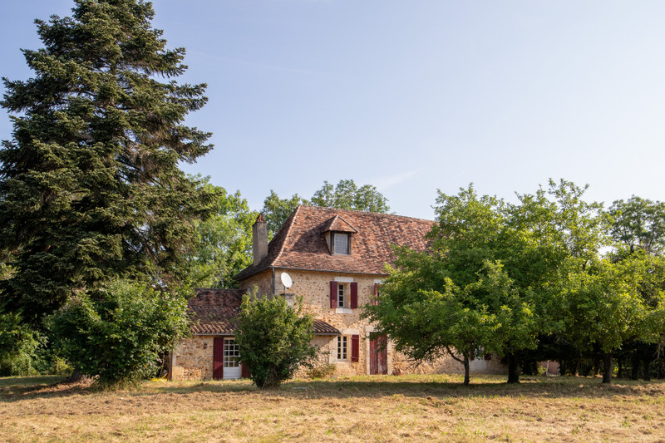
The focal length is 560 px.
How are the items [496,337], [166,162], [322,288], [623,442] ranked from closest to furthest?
[623,442] → [496,337] → [166,162] → [322,288]

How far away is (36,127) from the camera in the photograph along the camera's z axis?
1698 cm

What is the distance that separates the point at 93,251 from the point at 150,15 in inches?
380

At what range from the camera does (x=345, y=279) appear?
24281 millimetres

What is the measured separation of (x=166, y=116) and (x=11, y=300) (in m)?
7.54

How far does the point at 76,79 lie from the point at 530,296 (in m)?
15.1

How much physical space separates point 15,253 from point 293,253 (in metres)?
10.3

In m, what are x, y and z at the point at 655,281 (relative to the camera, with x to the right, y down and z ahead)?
(10.31, 1.91, 17.88)

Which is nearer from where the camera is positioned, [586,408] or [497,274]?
[586,408]

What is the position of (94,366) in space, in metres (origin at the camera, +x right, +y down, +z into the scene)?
(-6.54, 4.00, 15.39)

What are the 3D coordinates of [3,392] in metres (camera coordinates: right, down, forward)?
(-9.66, 5.03, 16.45)

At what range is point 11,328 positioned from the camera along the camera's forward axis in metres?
23.9

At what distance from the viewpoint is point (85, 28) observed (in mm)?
18000

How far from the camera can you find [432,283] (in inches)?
676

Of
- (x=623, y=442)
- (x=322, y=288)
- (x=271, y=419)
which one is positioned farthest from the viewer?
(x=322, y=288)

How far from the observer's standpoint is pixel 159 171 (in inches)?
755

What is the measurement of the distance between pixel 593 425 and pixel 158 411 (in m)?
8.76

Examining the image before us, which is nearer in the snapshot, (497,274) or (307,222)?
(497,274)

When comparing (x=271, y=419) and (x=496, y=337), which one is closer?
(x=271, y=419)

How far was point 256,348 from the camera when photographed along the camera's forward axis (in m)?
16.4

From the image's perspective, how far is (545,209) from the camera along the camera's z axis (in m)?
17.8

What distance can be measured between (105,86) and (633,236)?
107ft

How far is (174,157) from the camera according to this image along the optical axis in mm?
18922
